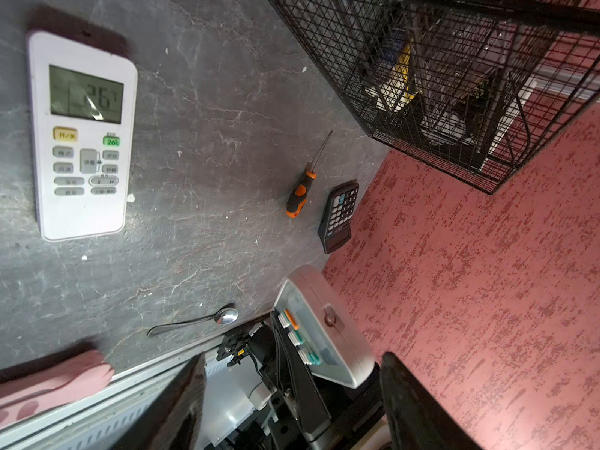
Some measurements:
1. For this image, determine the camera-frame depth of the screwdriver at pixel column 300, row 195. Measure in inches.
16.7 in
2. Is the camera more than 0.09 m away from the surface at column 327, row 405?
yes
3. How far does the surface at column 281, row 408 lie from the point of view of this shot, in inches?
8.9 in
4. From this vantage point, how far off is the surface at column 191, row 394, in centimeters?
8.0 cm
